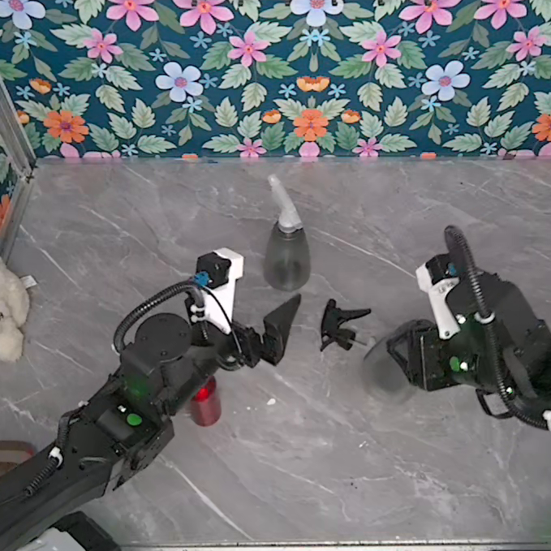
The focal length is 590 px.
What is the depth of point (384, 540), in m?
0.804
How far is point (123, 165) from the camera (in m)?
1.239
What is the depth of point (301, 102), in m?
1.164
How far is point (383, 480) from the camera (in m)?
0.840
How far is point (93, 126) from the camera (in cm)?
119.7
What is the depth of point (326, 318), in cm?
98.9
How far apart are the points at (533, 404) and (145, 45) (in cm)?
84.9
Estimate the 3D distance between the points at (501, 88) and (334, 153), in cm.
35.0
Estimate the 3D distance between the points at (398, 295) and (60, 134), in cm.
74.8
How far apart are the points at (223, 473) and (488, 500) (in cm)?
37.1
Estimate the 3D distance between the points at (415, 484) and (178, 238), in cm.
57.4
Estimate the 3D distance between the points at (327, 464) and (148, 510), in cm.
25.6
